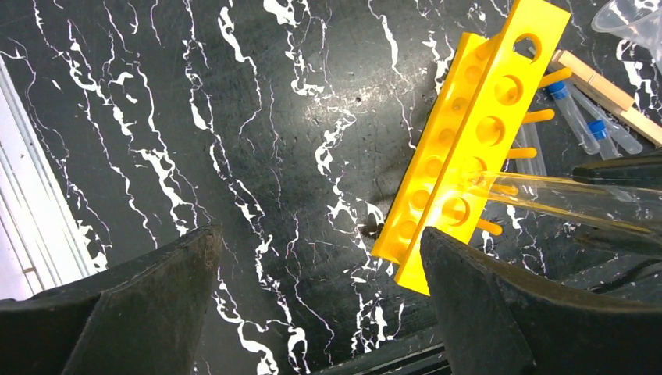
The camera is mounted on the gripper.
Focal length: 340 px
Which edge of the image, left or right, is the tube near (546,195) closer to than the gripper is? Right
Within the frame, could more equal-width items be lined up side by side to the right of the tube near (546,195) than to its left? No
